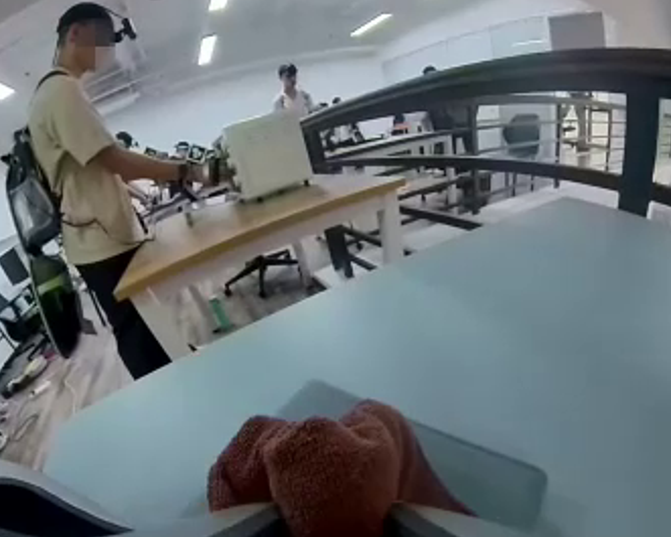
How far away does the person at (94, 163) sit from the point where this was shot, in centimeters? About 87.0 cm from the camera.
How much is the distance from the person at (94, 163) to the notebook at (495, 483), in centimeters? That's roughly 123.8 cm.
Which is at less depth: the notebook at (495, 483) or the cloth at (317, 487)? The cloth is closer.
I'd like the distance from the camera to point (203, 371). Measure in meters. Approximately 0.250 m.
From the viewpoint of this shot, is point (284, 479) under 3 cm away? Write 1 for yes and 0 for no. 0
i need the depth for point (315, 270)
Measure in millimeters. It's about 2107 mm away.
